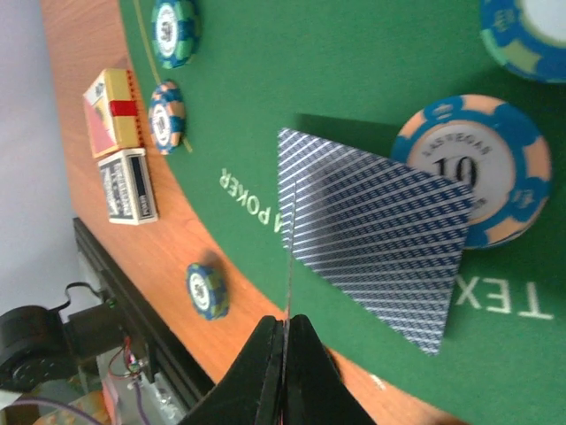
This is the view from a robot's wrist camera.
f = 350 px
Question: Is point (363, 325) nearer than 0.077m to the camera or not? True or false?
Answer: false

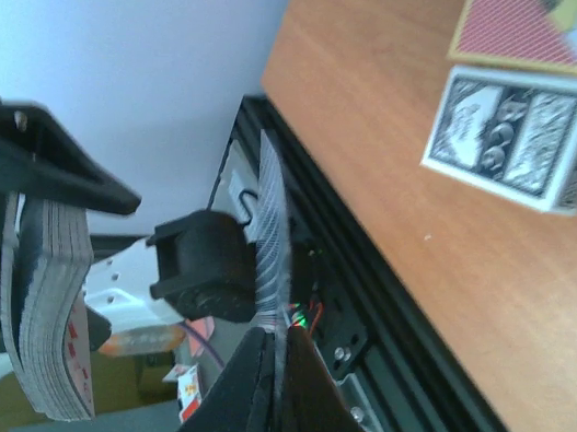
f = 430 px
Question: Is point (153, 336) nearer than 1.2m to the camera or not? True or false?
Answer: true

